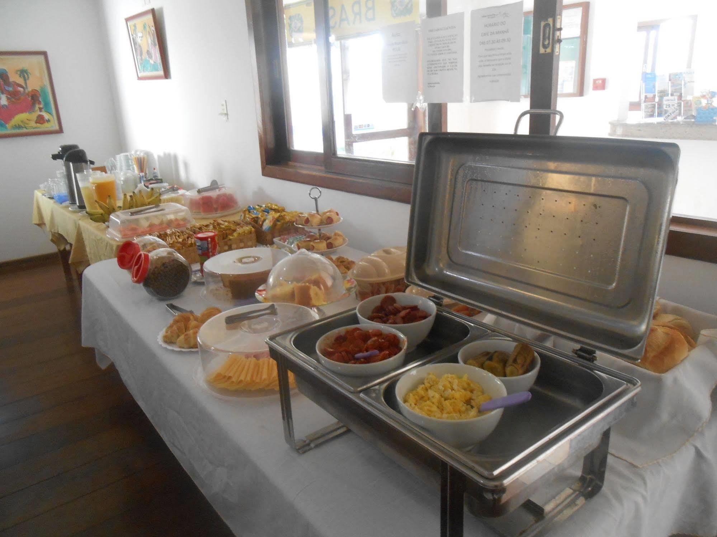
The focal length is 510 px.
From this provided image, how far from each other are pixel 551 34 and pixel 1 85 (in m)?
3.62

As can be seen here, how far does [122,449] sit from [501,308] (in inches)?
54.5

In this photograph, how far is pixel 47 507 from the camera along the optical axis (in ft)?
4.59

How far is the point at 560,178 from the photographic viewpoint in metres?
0.71

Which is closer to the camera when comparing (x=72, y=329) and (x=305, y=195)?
(x=305, y=195)

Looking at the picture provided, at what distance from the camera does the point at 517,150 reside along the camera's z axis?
76cm

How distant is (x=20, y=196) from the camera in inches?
142

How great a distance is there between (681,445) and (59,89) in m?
4.15

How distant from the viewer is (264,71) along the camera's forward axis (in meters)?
2.03

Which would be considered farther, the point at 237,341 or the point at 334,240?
the point at 334,240

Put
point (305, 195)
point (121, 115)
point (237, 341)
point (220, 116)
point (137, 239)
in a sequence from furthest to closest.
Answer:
point (121, 115), point (220, 116), point (305, 195), point (137, 239), point (237, 341)

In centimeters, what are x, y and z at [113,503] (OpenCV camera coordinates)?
(-67, 64, 140)

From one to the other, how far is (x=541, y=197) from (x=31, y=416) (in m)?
1.91

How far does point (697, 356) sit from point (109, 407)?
1.83 metres

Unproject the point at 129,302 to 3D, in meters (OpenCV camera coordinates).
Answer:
(-0.60, 0.09, 1.34)

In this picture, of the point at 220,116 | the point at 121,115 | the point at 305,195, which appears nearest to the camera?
the point at 305,195

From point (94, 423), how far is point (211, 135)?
145 centimetres

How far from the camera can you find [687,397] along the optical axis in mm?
669

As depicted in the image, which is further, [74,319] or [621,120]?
[74,319]

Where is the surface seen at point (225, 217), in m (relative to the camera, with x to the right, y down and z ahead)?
(-0.57, -0.22, 2.19)

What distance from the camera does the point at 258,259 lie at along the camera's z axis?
134 centimetres

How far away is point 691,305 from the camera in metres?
1.01

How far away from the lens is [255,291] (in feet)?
4.15
